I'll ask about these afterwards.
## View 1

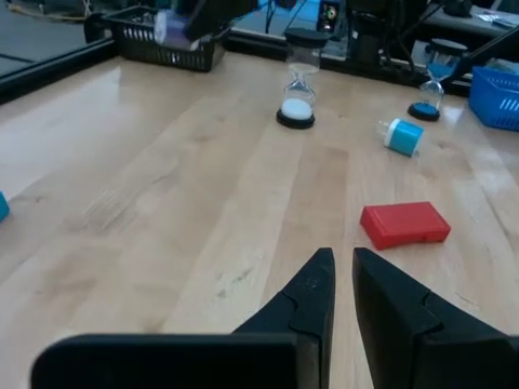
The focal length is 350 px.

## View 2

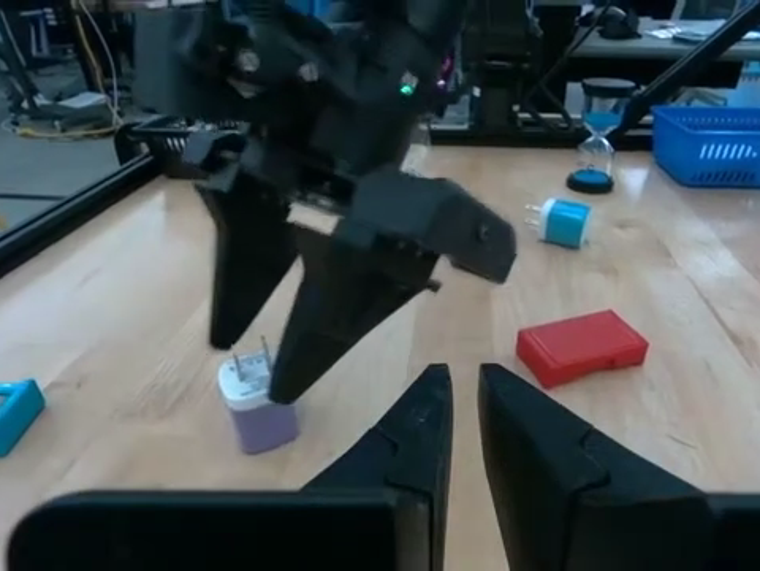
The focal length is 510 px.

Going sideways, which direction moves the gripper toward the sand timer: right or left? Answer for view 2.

Right.

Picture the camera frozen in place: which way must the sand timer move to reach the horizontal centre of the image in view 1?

Left.

